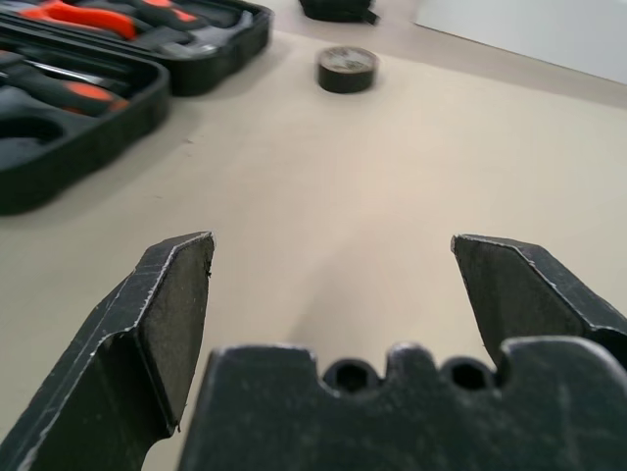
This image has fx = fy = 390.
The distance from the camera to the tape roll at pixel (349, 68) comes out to thirty centimetres.
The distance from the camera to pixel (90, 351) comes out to five centimetres.
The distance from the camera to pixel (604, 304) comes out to six centimetres.
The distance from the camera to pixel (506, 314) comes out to eight centimetres.
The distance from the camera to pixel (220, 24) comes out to thirty-three centimetres.
